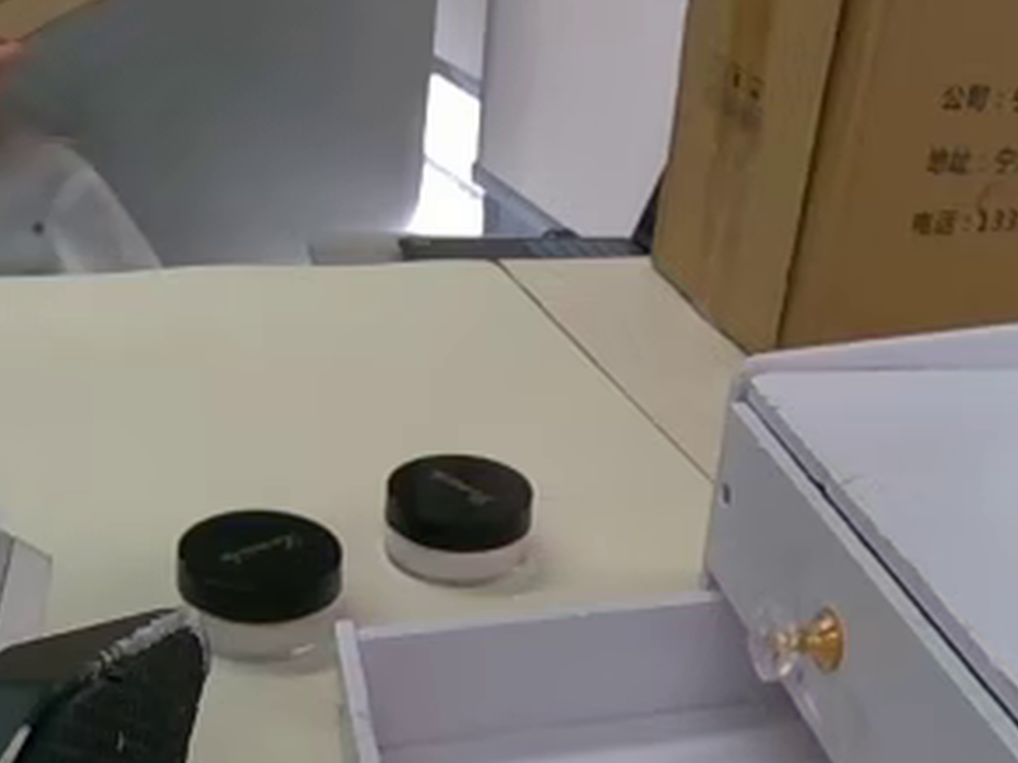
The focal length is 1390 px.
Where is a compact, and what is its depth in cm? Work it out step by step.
Location: (460, 516)
Endpoints: (386, 519), (533, 519)
Span in pixels = 533 - 386 = 147 px
Physical span ~ 5.0 cm
Distance = focal length * physical span / span in pixels = 1390 * 5.0 / 147 = 47.3 cm
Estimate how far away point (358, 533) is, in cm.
49.7
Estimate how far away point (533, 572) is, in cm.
48.4
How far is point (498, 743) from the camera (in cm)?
37.2
